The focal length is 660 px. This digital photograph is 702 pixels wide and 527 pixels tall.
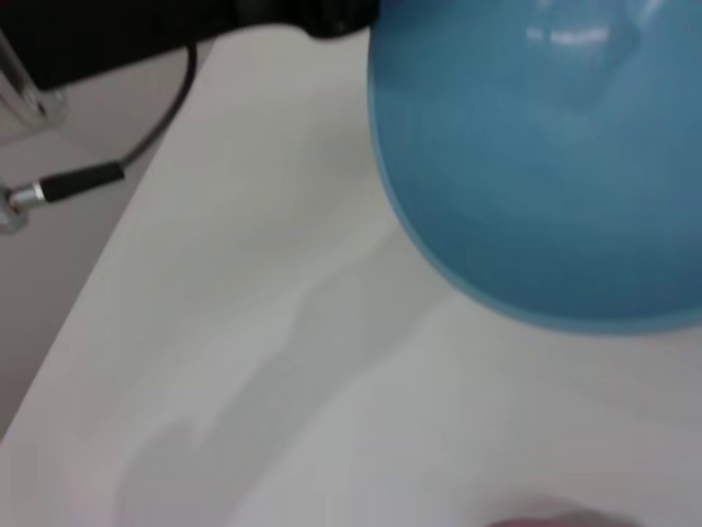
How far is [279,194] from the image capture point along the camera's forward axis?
517 millimetres

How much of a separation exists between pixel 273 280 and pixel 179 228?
16.3 centimetres

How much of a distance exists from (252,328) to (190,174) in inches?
8.41

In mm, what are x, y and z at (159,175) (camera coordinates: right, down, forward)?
(-199, -90, 668)

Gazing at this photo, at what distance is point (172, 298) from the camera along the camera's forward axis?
568 millimetres

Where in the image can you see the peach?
(538,524)

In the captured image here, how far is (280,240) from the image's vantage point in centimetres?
49.4

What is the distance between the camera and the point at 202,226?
22.78 inches

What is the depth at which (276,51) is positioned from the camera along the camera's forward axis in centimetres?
58.2

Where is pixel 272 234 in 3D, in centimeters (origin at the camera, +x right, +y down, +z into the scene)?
(-6.5, -2.3, 50.5)

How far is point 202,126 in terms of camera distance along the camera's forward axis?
2.088 ft

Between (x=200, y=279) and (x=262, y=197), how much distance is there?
0.09 meters

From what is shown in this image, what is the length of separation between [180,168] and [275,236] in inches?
7.53

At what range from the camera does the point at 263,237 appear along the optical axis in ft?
1.67

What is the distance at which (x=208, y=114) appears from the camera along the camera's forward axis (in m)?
0.64
